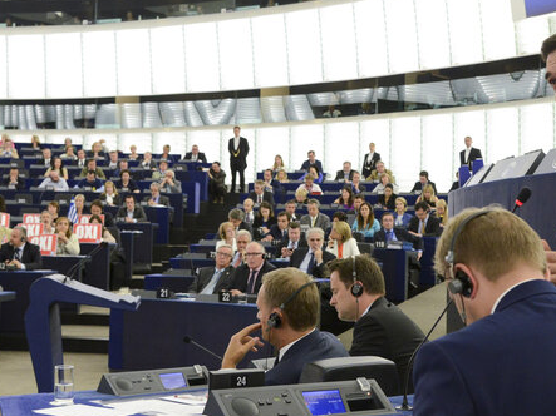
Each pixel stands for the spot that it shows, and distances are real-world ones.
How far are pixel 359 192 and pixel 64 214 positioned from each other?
174 inches

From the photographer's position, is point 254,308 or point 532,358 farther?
point 254,308

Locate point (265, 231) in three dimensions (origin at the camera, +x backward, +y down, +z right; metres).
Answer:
(-10.76, 0.28, -0.15)

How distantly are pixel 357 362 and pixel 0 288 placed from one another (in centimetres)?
657

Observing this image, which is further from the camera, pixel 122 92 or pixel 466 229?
pixel 122 92

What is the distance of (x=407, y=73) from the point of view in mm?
18668

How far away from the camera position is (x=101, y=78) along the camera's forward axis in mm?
22662

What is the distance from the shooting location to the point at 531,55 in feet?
53.6

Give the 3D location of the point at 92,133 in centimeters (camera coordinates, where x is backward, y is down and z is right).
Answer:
(-2269, -189, -469)

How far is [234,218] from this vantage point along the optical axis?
9.91 m

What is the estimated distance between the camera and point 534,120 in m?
16.2

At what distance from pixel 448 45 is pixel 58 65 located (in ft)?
34.3

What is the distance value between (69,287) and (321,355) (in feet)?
3.07

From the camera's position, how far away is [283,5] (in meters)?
20.7

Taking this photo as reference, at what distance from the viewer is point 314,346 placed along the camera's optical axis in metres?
3.14

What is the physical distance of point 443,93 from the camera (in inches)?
711

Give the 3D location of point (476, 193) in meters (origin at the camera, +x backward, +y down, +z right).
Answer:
(-7.13, -0.12, 1.60)

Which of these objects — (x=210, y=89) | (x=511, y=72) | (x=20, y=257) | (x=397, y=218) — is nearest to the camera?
(x=20, y=257)

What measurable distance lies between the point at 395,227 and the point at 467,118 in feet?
23.4

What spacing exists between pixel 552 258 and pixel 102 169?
1395 cm

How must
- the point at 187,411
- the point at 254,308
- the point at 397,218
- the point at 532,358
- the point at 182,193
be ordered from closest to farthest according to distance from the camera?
the point at 532,358 < the point at 187,411 < the point at 254,308 < the point at 397,218 < the point at 182,193

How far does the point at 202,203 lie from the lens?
15.4 m
